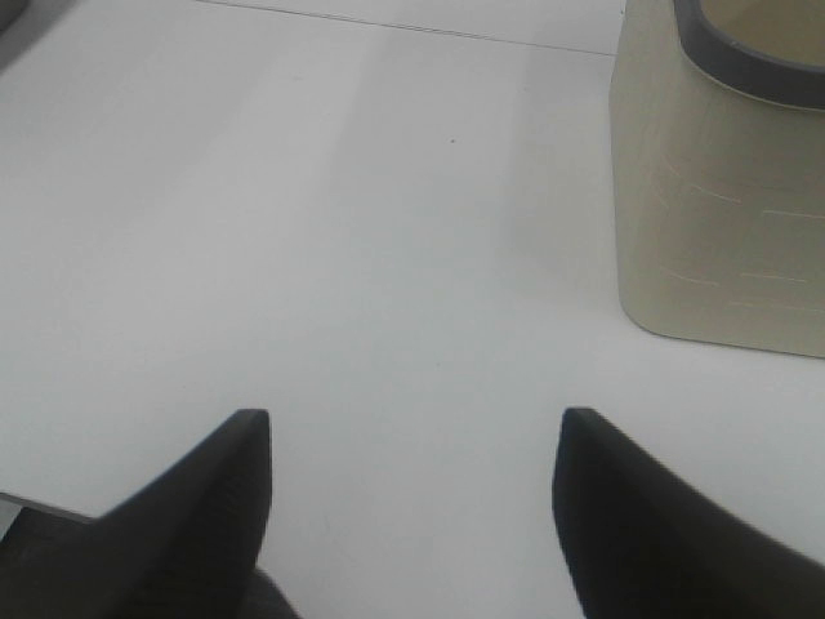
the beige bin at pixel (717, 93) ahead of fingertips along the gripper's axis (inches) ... 8.0
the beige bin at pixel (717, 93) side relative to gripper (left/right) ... right
